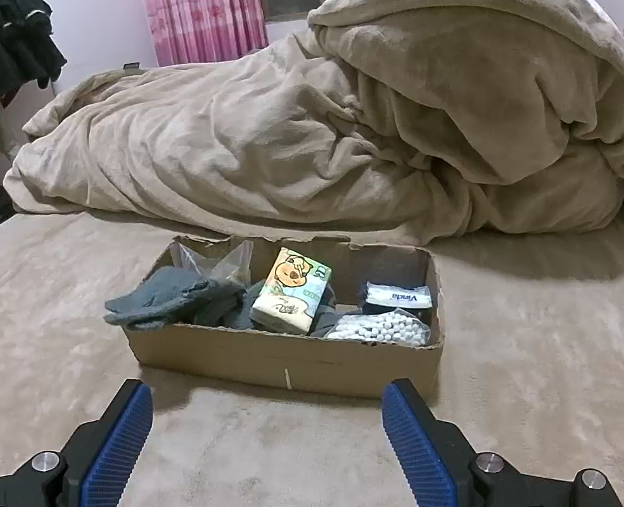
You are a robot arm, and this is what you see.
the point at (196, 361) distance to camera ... 29.9 centimeters
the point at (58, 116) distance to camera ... 72.3 centimeters
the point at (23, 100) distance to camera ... 144.9 centimeters
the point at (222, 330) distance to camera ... 26.7 centimeters
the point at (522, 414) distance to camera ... 25.7 centimeters
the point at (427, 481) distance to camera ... 7.9 centimeters
